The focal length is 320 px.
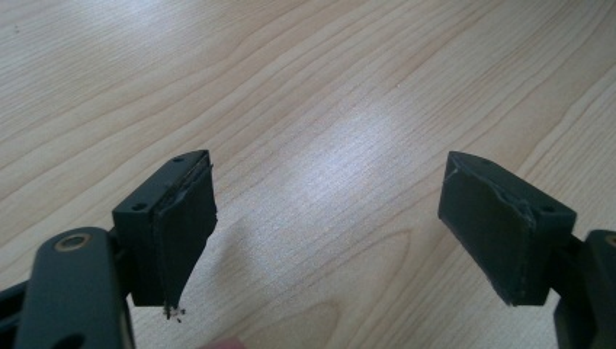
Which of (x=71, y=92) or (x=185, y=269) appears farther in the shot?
(x=71, y=92)

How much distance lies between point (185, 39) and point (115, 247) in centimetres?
13.1

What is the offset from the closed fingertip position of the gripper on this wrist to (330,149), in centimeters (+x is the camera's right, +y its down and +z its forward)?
(0.0, -1.3, 2.7)

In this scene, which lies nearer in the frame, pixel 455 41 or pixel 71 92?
pixel 71 92

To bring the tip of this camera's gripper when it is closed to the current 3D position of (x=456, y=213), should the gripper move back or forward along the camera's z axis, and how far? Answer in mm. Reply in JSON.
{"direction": "back", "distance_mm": 17}

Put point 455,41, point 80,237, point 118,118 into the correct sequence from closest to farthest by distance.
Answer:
point 80,237 < point 118,118 < point 455,41

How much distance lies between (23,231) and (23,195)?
1.6cm

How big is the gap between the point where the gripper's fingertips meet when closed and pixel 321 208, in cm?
1.9

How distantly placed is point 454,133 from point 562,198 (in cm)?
5.1

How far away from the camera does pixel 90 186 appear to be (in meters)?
0.128

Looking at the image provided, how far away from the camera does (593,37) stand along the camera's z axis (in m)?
0.174

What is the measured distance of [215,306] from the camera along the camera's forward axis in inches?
4.33

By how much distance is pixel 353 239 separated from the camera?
121 mm

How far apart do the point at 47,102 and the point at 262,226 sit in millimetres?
119

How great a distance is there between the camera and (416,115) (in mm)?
148

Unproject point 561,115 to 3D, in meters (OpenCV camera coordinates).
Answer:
(0.122, -0.028, 0.150)

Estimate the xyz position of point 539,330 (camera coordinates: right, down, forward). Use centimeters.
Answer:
(8.1, 5.4, 10.9)

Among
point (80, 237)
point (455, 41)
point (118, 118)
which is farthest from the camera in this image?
point (455, 41)

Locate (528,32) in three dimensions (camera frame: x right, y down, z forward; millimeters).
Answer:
(123, -79, 174)

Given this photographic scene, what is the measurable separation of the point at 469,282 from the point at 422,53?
0.378 feet

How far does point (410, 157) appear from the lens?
13.8 centimetres

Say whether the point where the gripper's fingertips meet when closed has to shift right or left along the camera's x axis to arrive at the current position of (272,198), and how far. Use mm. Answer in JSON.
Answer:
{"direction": "left", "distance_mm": 24}

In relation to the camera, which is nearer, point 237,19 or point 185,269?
point 185,269

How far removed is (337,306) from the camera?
0.111 meters

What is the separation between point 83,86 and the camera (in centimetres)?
15.0

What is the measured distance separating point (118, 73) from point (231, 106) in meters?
0.061

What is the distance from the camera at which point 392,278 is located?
0.116m
